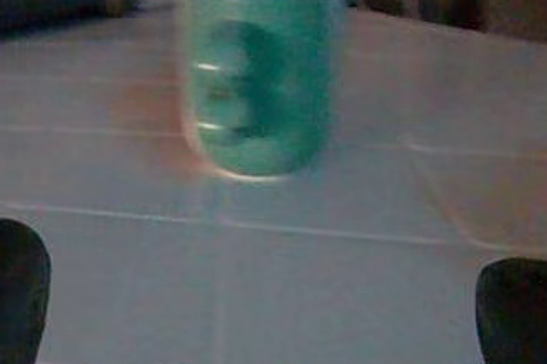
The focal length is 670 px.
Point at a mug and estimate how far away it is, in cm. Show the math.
Position in the image: (256, 71)
Opposite edges: (182, 64), (334, 80)
Size in the image = √((334 - 182)² + (80 - 64)²) = 153 px
Physical size ≈ 7.1 cm
Distance = focal length · physical size / size in the image = 670 · 7.1 / 153 = 31.1 cm
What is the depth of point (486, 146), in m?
0.363
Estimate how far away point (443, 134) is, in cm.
38.0
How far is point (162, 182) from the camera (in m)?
0.335
